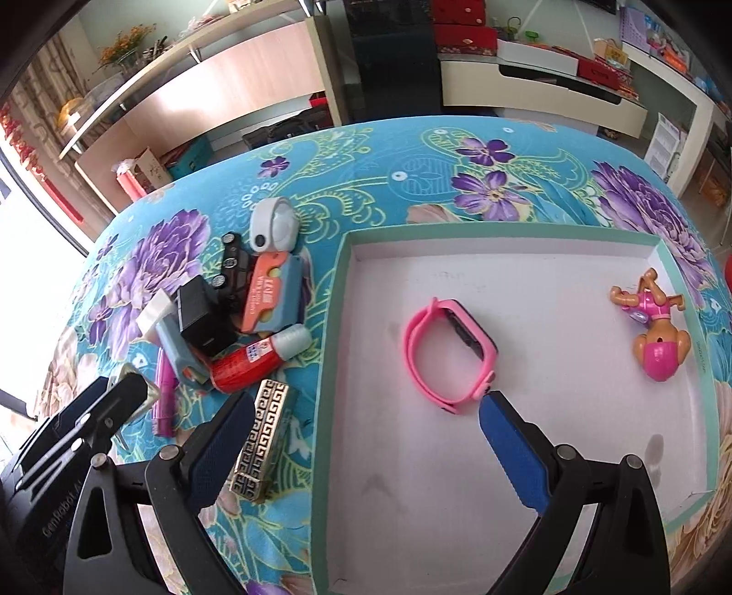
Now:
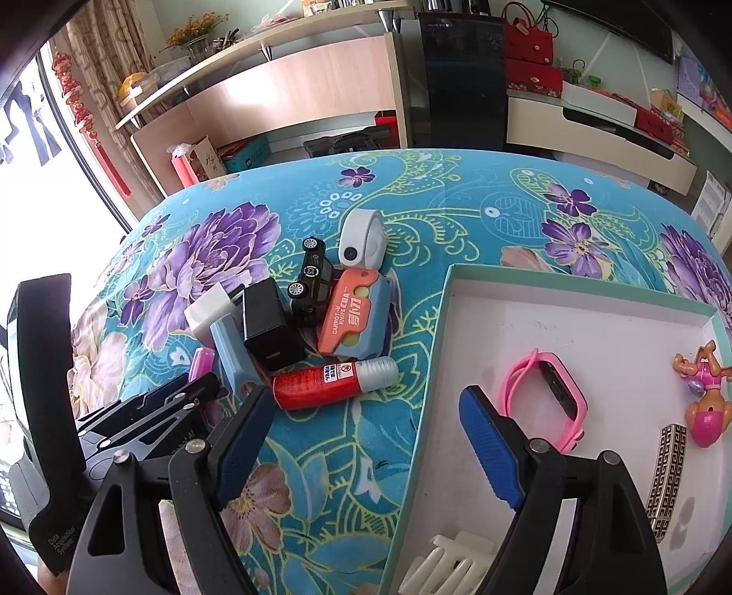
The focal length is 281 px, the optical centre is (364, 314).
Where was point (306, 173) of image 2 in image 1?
[231, 172]
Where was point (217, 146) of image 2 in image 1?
[159, 155]
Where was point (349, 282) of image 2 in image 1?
[263, 266]
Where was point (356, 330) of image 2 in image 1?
[270, 307]
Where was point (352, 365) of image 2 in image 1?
[270, 339]
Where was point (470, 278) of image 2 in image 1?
[370, 241]
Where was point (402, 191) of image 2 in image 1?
[314, 172]
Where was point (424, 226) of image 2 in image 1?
[333, 201]
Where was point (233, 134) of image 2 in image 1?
[173, 141]
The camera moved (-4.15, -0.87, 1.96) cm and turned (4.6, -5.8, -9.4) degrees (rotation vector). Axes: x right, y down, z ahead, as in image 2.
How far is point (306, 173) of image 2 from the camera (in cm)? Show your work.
In image 1: (231, 172)
Lens distortion: too large to triangulate
Depth by eye: about 33.1 cm
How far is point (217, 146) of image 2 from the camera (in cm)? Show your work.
In image 1: (159, 155)
Lens distortion: too large to triangulate
Depth by eye: about 130.0 cm
